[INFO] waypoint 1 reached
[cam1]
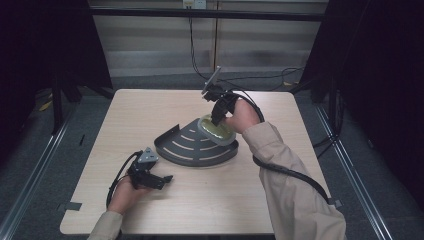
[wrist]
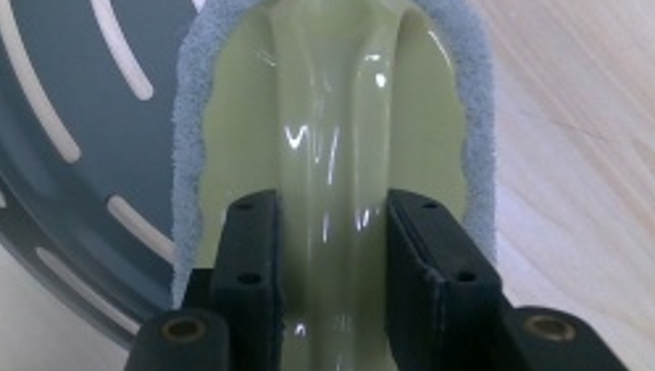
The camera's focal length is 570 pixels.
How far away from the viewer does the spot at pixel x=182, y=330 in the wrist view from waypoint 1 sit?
approximately 2.8 in
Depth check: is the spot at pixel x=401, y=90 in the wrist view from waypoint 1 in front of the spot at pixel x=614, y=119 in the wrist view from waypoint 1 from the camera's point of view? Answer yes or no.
yes
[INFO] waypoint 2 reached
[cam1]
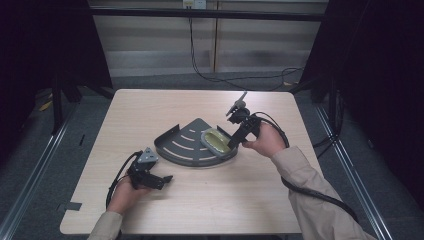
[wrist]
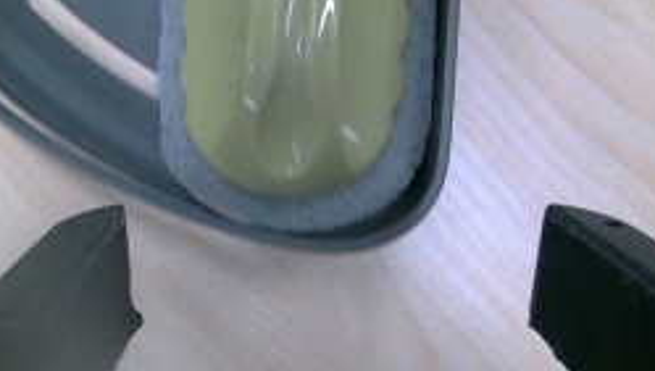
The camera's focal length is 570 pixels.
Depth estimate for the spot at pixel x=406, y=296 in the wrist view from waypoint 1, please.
approximately 3.5 in
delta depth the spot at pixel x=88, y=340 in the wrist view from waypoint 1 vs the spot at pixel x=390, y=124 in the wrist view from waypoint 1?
approximately 5.0 in
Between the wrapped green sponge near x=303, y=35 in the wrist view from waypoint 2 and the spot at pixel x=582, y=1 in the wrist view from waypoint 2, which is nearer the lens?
the wrapped green sponge near x=303, y=35 in the wrist view from waypoint 2
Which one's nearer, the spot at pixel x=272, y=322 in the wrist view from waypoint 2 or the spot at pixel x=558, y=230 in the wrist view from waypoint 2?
the spot at pixel x=558, y=230 in the wrist view from waypoint 2
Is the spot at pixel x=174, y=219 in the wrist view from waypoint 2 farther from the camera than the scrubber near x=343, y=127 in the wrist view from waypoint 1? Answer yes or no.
yes
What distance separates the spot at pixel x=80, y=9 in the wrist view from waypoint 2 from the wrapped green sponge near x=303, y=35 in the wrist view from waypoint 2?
approximately 3.6 in
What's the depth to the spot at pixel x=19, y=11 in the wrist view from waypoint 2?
approximately 7.2 in
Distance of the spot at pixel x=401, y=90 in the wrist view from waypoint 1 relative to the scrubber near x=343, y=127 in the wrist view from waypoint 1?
approximately 0.8 in
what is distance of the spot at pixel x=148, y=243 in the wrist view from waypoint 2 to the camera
approximately 7.4 in
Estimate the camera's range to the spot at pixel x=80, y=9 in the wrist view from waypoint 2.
approximately 7.3 in
